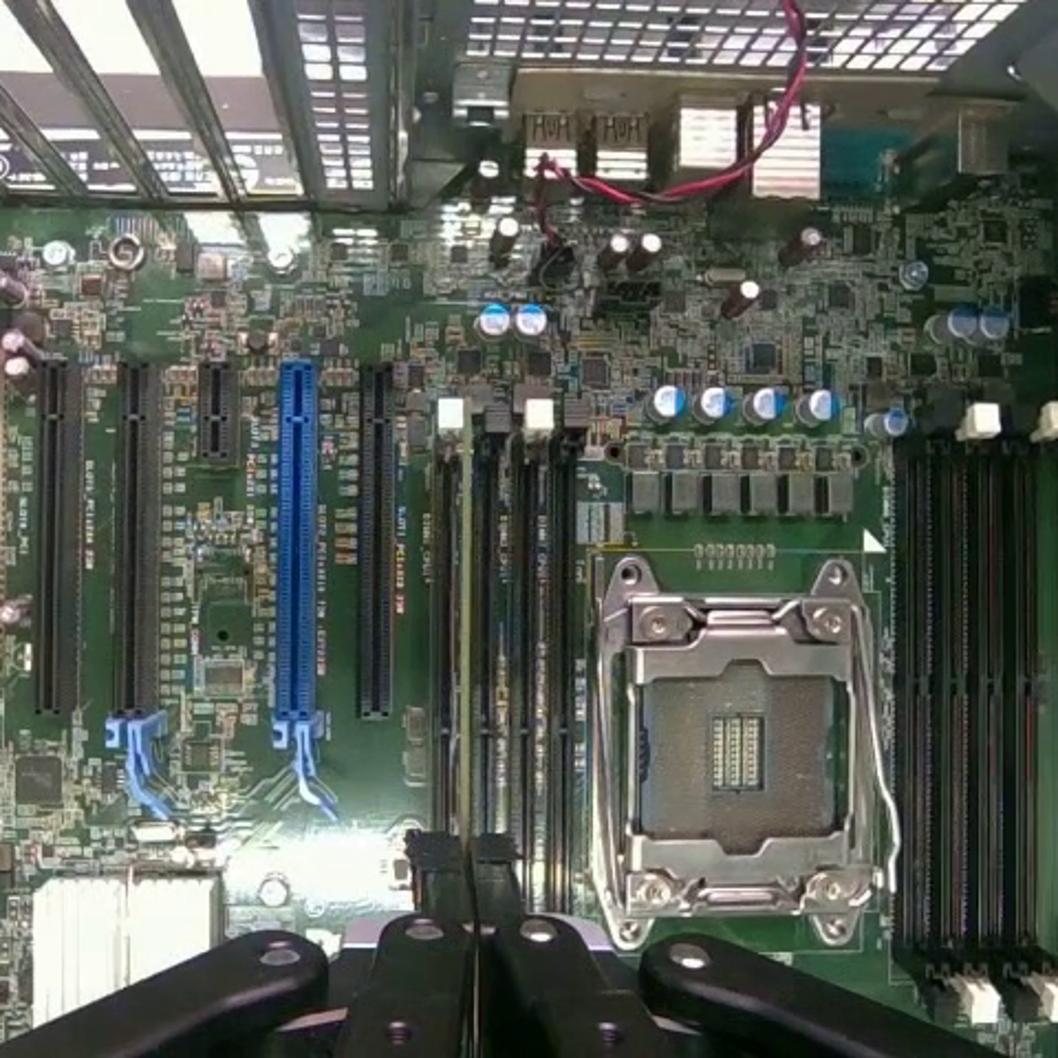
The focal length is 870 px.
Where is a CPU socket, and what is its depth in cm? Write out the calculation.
Location: (739, 792)
Endpoints: (745, 598), (745, 913)
Size in pixels = 913 - 598 = 315 px
Real size ≈ 8.3 cm
Depth = focal length * real size / size in pixels = 870 * 8.3 / 315 = 22.9 cm
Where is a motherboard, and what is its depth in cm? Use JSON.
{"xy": [298, 549], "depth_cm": 22.5}
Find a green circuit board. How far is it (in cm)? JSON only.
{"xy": [375, 287], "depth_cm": 23.1}
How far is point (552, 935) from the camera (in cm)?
10.3
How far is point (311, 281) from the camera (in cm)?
23.1
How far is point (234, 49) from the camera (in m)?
0.158
